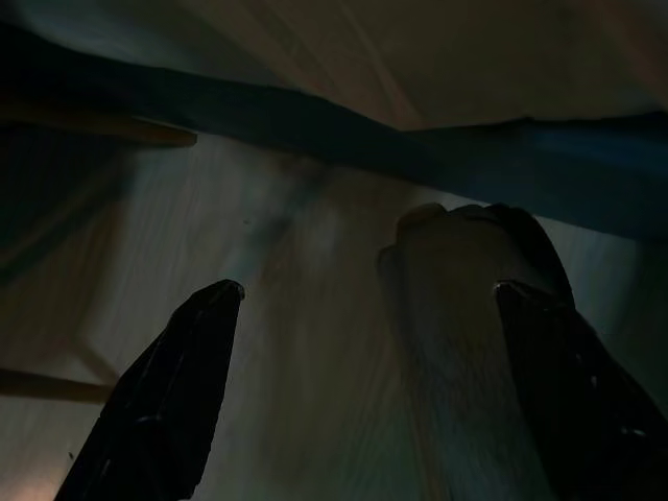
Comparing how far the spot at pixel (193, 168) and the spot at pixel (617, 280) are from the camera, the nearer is the spot at pixel (617, 280).
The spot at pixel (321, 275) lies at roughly 50.7 cm from the camera.
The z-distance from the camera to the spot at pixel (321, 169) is 52.3 cm.
